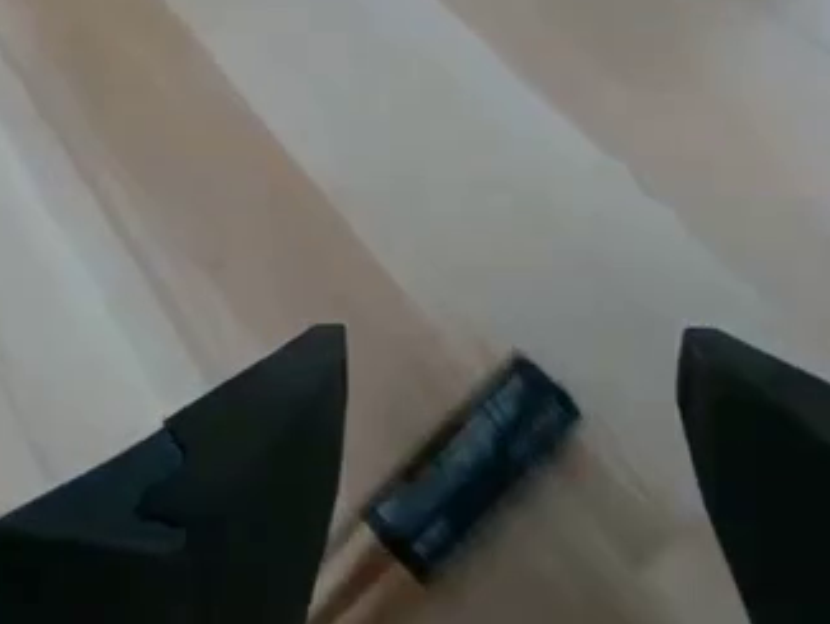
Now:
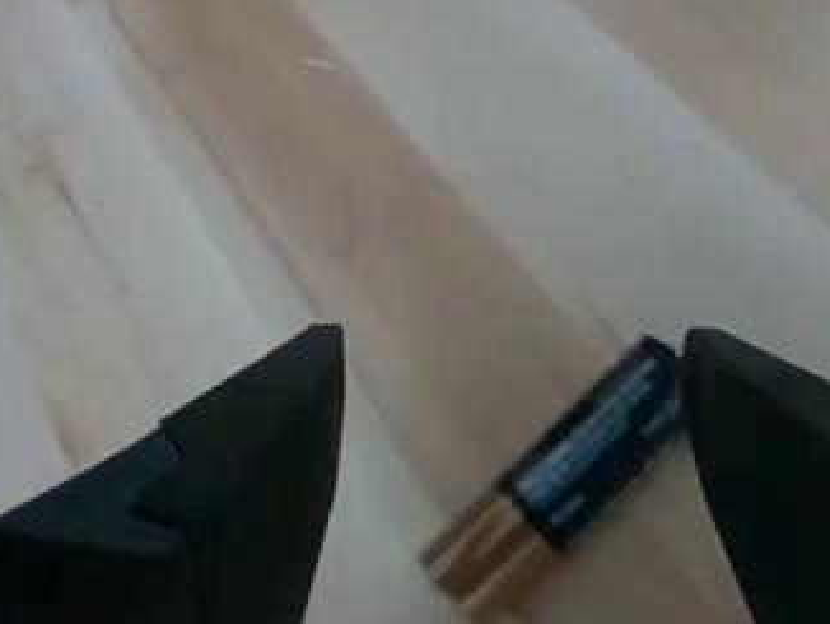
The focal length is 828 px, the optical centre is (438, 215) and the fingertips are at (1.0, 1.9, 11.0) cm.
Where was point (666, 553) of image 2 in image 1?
[541, 579]
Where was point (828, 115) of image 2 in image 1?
[702, 133]
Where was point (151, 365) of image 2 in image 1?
[9, 390]
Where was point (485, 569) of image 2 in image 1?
[343, 601]
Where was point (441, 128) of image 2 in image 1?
[319, 139]
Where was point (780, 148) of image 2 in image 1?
[655, 165]
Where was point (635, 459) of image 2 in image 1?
[503, 481]
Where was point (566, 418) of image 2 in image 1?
[430, 441]
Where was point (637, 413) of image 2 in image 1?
[503, 434]
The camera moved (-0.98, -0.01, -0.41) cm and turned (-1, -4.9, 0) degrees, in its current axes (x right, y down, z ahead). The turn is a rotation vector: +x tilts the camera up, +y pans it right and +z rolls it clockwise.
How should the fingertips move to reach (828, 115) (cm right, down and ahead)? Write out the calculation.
Match in image 1: (702, 133)
Lens distortion: small
Without the rotation = (702, 133) rotated by (1, 4.9, 0) degrees = (783, 116)
Shift in x = 783 − 828 = -45 px
Pixels from centre = 783 − 438 = 345 px
Depth = (focal length × move right − pixels from centre × move ahead) / shift = (828 × (-0.98) − 345 × (-0.41)) / (-45) = (-811.44 − (-141.45)) / (-45) = -669.99 / (-45) = 14.9 cm
Right of the camera = (x − centre x) × depth / focal length = (828 − 438) × 14.9 / 828 = 7.0 cm
Down from the camera = (y − centre y) × depth / focal length = (115 − 215) × 14.9 / 828 = -1.8 cm
From the fingertips = (right, down, depth) − fingertips = (7.0, -1.8, 14.9) − (1.0, 1.9, 11.0) = (6.0, -3.7, 3.9) cm
Between the fingers? no
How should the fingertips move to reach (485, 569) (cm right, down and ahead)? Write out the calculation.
Match in image 1: (343, 601)
Lens distortion: small
Without the rotation = (343, 601) rotated by (1, 4.9, 0) degrees = (415, 581)
Shift in x = 415 − 485 = -70 px
Pixels from centre = 415 − 438 = -23 px
Depth = (focal length × move right − pixels from centre × move ahead) / shift = (828 × (-0.98) − (-23) × (-0.41)) / (-70) = (-811.44 − 9.43) / (-70) = -820.87 / (-70) = 11.7 cm
Right of the camera = (x − centre x) × depth / focal length = (485 − 438) × 11.7 / 828 = 0.7 cm
Down from the camera = (y − centre y) × depth / focal length = (569 − 215) × 11.7 / 828 = 5.0 cm
From the fingertips = (right, down, depth) − fingertips = (0.7, 5.0, 11.7) − (1.0, 1.9, 11.0) = (-0.3, 3.1, 0.7) cm
Between the fingers? no
